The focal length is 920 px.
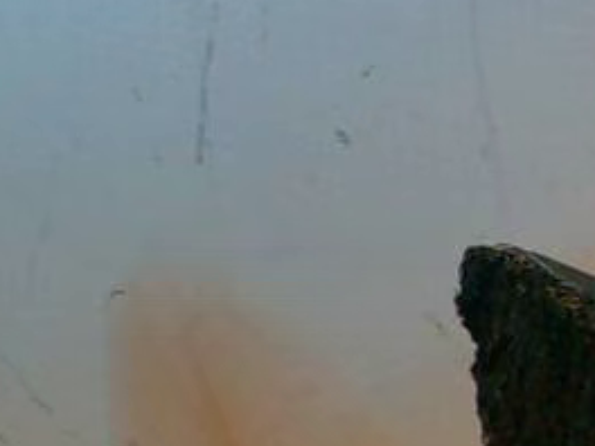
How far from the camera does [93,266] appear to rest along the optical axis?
0.167 m

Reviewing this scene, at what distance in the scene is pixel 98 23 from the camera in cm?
15.0

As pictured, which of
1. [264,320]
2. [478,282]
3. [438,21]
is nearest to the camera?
[478,282]

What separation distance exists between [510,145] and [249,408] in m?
0.066

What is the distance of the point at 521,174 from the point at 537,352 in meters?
0.057

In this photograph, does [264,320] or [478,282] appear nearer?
[478,282]

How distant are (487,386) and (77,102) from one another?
0.275ft

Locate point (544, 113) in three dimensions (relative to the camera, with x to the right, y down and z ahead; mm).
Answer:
(37, -17, 148)

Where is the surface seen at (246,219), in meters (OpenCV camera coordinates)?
(-0.009, -0.001, 0.160)

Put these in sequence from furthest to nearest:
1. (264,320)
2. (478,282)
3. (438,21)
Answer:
1. (264,320)
2. (438,21)
3. (478,282)

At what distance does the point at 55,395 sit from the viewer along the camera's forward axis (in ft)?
0.585

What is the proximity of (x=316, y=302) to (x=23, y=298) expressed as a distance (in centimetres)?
5.6

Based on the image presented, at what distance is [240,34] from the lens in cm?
14.9

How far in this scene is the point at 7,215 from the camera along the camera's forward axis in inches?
6.50

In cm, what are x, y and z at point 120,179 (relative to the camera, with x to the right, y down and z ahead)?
(-3.1, -0.8, 16.0)

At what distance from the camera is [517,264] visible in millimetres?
105

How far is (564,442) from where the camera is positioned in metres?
0.094

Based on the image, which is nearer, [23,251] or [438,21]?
[438,21]

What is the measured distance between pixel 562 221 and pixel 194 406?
0.073m

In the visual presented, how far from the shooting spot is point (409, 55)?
0.482 feet

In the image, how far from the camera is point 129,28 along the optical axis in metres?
0.150

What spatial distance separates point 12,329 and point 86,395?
1.9cm
